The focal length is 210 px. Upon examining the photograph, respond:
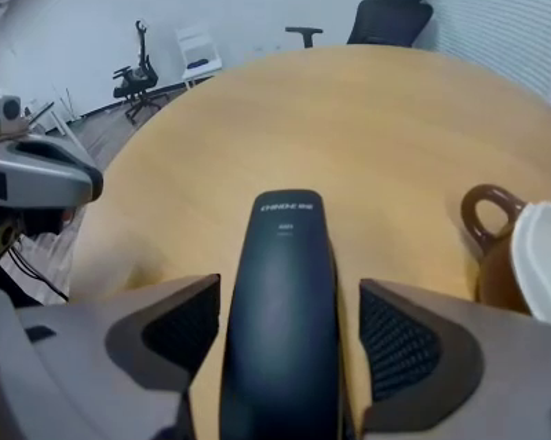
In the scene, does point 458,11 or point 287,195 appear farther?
point 458,11

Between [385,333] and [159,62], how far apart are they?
343.4 centimetres

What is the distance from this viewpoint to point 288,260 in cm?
10.1

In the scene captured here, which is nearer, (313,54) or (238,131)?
(238,131)

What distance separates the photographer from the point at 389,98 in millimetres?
289

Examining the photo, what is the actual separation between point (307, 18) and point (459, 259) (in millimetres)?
2730

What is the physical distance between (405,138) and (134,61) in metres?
3.57

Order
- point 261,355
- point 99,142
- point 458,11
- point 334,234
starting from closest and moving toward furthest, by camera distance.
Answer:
point 261,355, point 334,234, point 458,11, point 99,142

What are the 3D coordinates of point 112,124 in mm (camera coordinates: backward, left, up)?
(-2238, 2251, 1175)

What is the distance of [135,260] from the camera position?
197 mm

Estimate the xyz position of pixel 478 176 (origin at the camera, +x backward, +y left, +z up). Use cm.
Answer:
(-17.4, -23.3, 3.8)

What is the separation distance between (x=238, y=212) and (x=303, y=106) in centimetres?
22.1

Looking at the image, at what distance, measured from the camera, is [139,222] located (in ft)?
0.73

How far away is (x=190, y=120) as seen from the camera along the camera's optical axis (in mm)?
343

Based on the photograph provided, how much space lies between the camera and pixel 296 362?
0.250 feet

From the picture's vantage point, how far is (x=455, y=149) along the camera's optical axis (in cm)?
20.1

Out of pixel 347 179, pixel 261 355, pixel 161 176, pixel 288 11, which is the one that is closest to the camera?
pixel 261 355

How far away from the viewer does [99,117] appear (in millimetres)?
2543

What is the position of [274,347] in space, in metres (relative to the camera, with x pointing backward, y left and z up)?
(-0.080, 0.001, -0.051)

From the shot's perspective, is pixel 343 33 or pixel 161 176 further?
pixel 343 33

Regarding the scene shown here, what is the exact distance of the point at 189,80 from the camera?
1.63m

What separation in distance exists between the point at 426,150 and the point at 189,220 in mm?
289

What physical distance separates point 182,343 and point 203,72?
7.213 feet
